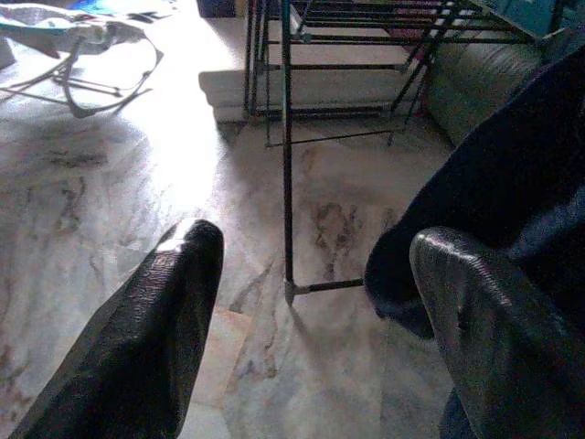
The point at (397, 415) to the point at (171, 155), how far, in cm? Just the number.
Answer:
97
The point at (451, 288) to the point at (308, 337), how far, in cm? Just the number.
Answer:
76
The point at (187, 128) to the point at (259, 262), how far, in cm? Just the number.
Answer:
65
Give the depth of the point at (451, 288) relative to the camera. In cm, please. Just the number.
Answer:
8
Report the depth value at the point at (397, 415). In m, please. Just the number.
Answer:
0.70
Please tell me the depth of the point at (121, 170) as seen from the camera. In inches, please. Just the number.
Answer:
45
